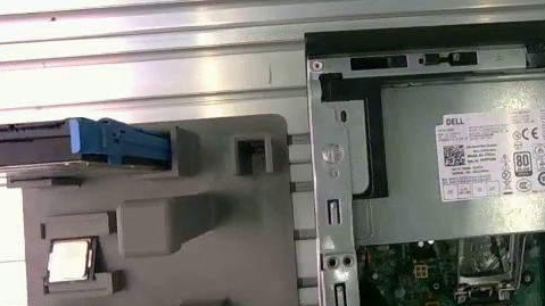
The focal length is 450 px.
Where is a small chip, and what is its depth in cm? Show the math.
Position in the image: (71, 261)
Edge pixels: (47, 266), (95, 261)
Apparent size = √((95 - 47)² + (266 - 261)²) = 48 px
Real size ≈ 3.7 cm
Depth = focal length · real size / apparent size = 450 · 3.7 / 48 = 34.7 cm
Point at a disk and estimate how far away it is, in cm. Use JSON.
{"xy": [64, 145], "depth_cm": 22.0}
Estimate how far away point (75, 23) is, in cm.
38.0
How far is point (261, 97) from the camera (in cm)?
38.0
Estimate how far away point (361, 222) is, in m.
0.218
